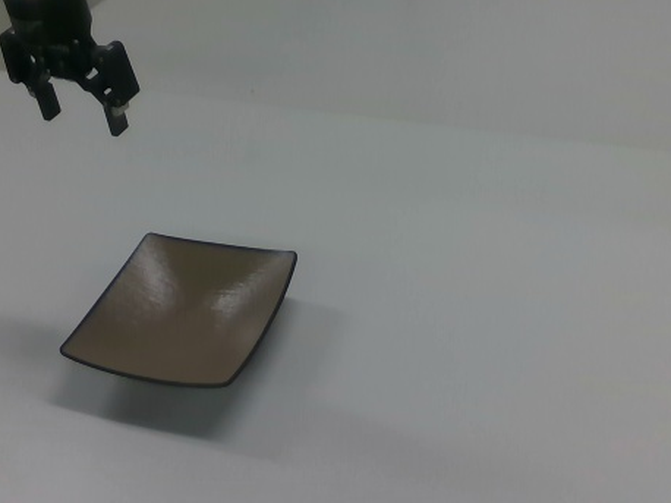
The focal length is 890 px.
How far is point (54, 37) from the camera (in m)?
0.843
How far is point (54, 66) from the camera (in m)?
0.895
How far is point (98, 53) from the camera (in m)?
0.850
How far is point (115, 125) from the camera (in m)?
0.911
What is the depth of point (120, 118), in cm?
90.6
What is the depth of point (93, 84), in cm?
88.2
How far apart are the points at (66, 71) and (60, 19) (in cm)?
6.1
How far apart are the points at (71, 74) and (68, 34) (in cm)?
4.8
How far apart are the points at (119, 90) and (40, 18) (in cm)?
10.0
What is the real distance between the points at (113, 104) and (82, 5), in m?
0.104
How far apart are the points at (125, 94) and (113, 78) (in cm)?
2.5
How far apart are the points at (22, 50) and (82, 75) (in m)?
0.085
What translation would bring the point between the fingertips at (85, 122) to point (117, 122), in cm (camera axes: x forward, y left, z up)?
-3.8, -4.2, -0.1
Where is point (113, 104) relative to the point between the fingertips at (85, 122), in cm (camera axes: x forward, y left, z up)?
-5.2, -4.0, 1.6
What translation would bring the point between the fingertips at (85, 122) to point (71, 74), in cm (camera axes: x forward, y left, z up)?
-6.5, -0.1, 4.6
